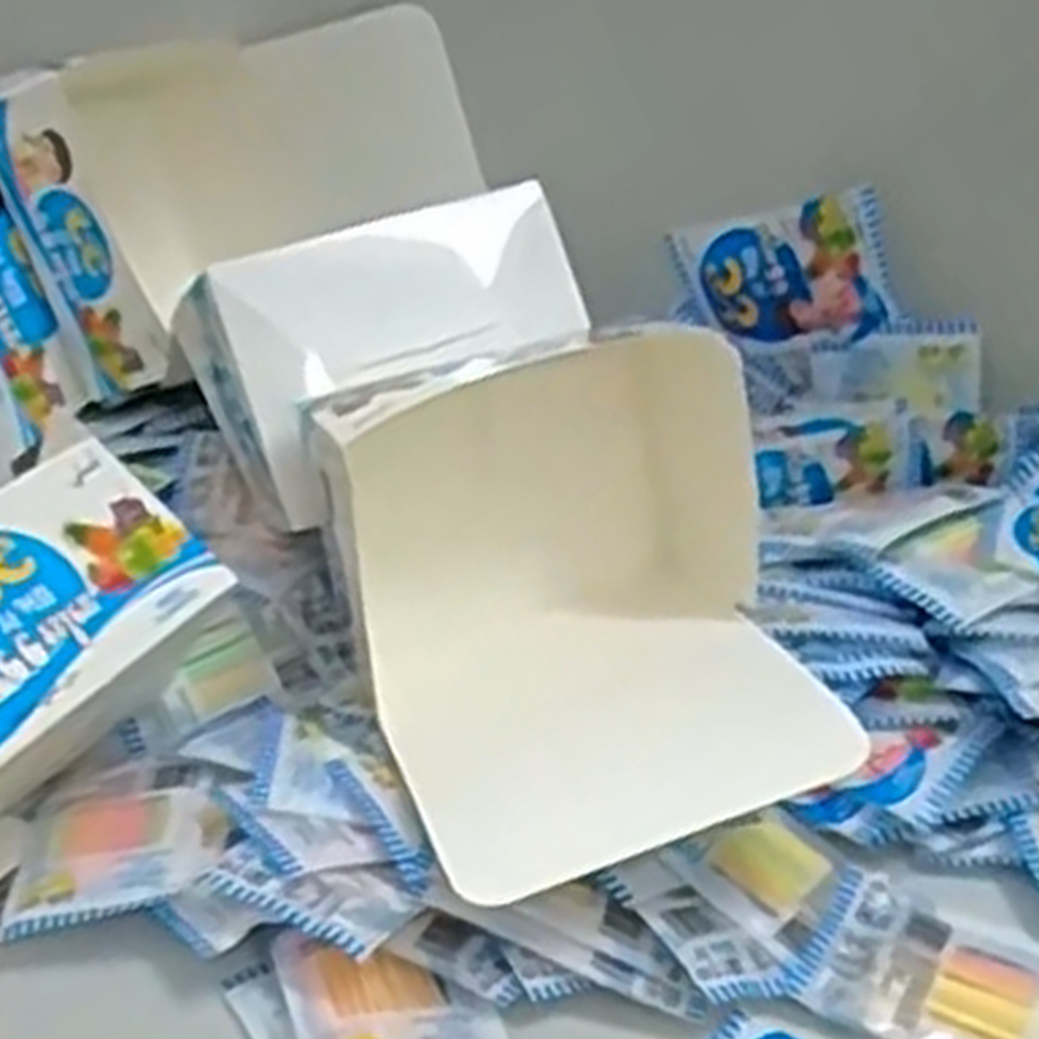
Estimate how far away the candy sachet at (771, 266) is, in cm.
70.1
